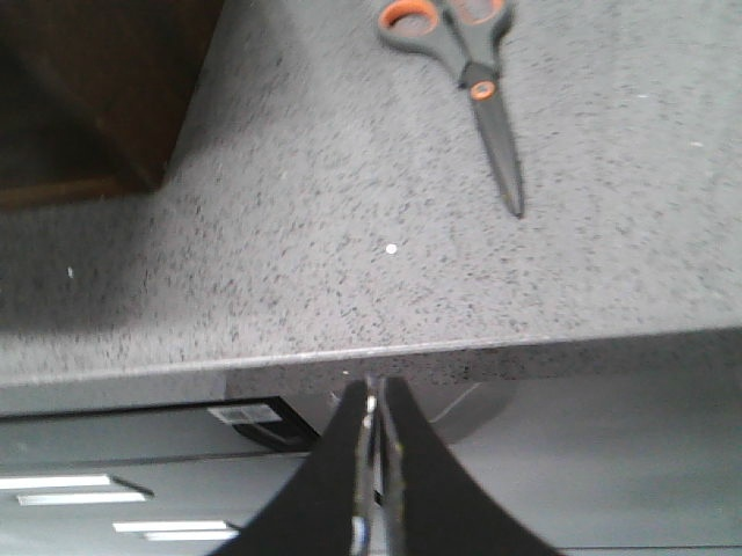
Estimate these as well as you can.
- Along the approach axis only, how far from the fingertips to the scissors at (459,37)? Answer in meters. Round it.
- 0.25 meters
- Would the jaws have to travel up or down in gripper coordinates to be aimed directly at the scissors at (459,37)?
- Up
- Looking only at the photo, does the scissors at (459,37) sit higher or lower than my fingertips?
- Higher
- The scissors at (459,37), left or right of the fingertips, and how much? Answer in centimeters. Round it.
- Right: 5 centimeters
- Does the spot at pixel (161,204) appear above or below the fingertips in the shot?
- Above
